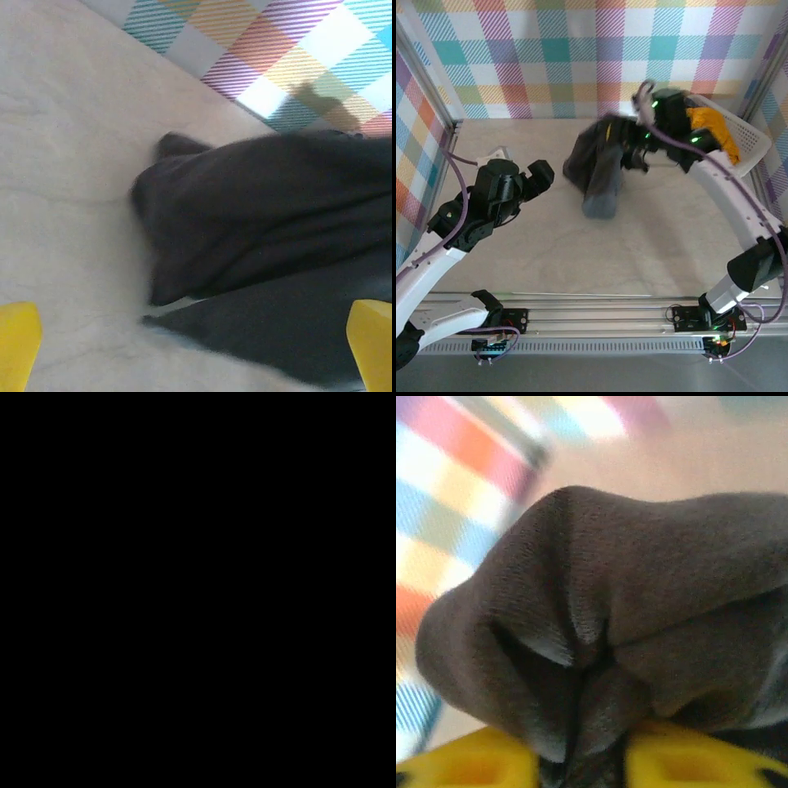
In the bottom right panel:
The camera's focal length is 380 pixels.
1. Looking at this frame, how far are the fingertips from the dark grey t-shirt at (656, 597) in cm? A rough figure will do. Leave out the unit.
4
